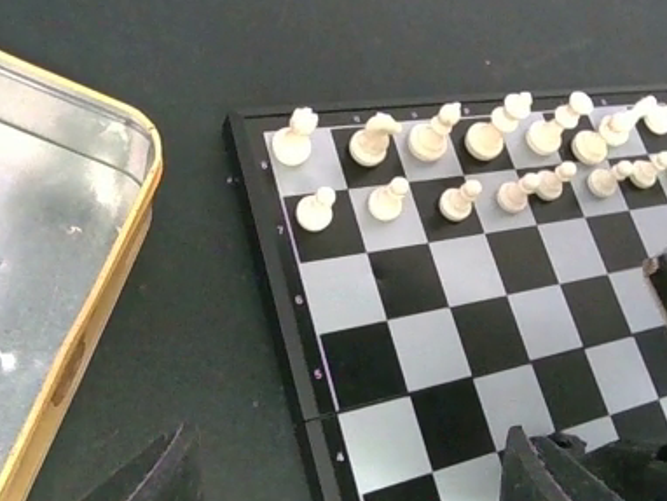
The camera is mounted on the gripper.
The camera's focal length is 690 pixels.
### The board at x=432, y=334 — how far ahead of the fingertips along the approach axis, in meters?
0.179 m

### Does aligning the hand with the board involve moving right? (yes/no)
yes

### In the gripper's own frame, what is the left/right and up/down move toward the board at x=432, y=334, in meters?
right: 0.032 m and down: 0.096 m

